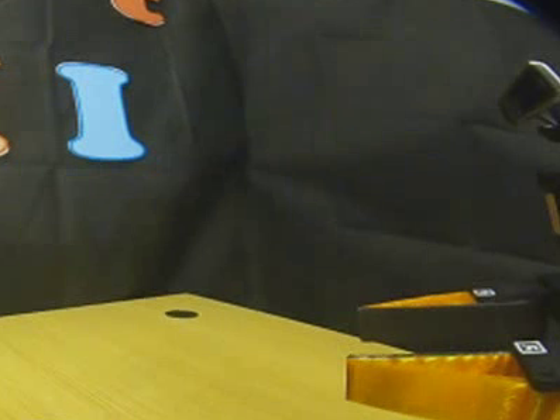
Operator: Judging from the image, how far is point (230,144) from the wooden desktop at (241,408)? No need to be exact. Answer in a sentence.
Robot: distance from point (230,144) to the wooden desktop at (241,408) is roughly 723 mm
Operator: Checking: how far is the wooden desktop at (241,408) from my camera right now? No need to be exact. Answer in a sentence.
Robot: The wooden desktop at (241,408) appears at a camera distance of 383 mm.
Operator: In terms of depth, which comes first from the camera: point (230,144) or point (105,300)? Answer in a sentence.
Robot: For point (230,144) versus point (105,300), closer to the camera is point (105,300).
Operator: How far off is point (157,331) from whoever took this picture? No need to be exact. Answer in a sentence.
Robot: Looking through the camera, point (157,331) is about 632 mm away.
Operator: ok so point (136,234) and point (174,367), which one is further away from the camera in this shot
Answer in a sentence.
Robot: When point (136,234) and point (174,367) are compared by camera distance, the farther is point (136,234).
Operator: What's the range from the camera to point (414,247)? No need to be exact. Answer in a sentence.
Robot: The distance from the camera to point (414,247) is 914 mm.
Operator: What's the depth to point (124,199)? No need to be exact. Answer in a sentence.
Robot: Point (124,199) appears at a camera distance of 852 mm.
